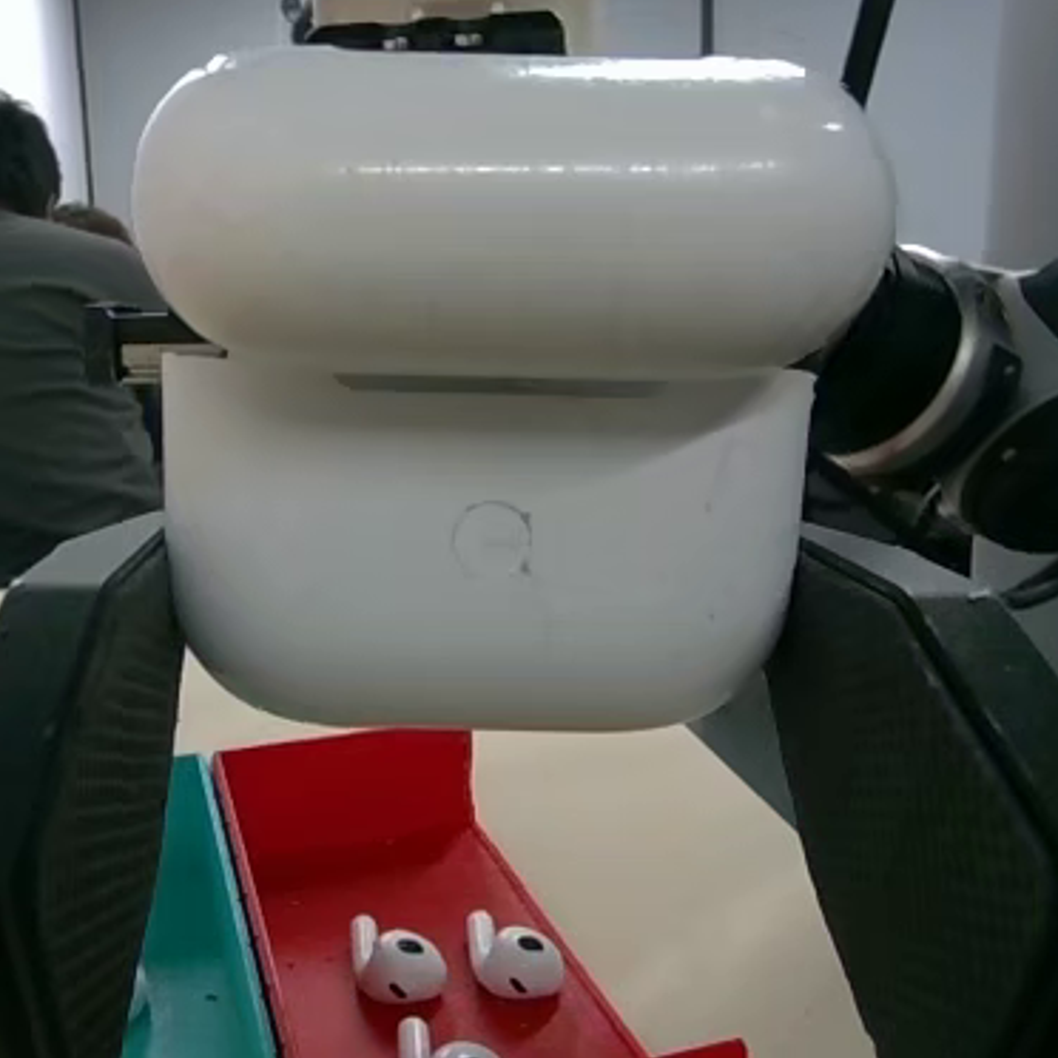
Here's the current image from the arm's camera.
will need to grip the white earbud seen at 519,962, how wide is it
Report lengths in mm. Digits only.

25

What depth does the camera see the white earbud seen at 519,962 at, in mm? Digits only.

278

